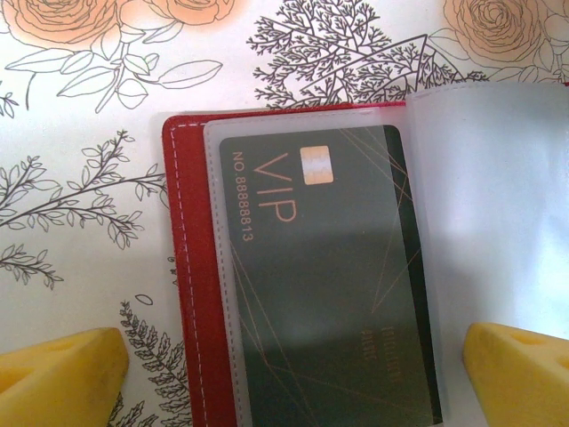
Prompt: Estimate the camera's range to the cloudy sleeve at (x=498, y=205). Roughly is fine. Reply in plain English.
Response: Somewhere near 10 cm.

Prompt: distance camera the point at (x=490, y=217)
Roughly is fine. Reply in plain English.
Response: Roughly 10 cm.

Prompt: need distance the point at (x=293, y=302) to the point at (x=490, y=217)
Roughly is fine. Reply in plain English.
Response: Around 6 cm.

Prompt: Estimate, in the real 3D scene, the distance from the point at (x=492, y=237) to the cloudy sleeve at (x=498, y=205). Roughly is fine. Reply in plain English.
Response: Close to 1 cm.

Prompt: Could you tell me how far apart the point at (x=322, y=234) and the point at (x=460, y=65) really are? Roughly is fine. Reply in plain English.
Response: About 8 cm apart.

